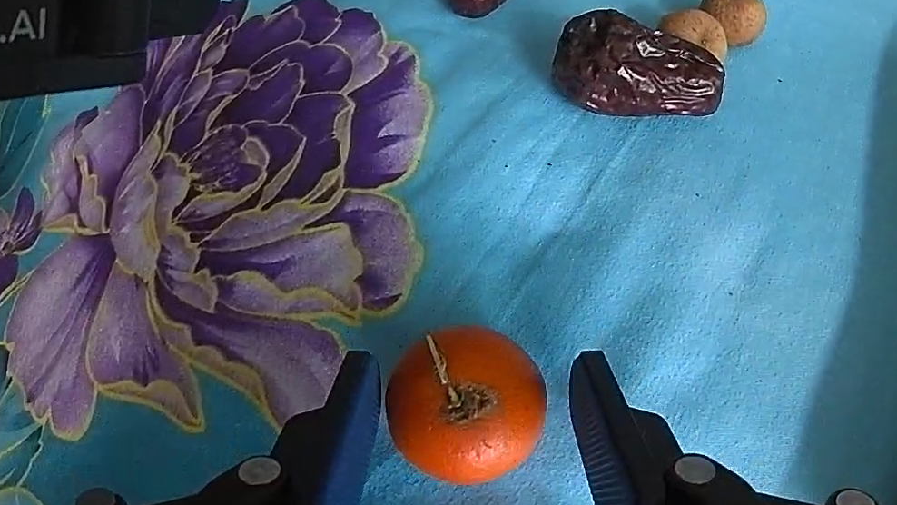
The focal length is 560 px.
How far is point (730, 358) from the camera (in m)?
0.130
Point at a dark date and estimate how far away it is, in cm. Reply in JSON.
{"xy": [616, 64], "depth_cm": 15.7}
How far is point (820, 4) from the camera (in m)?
0.203
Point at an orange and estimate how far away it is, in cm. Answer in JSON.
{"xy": [464, 395], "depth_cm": 10.9}
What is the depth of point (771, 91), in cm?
17.8
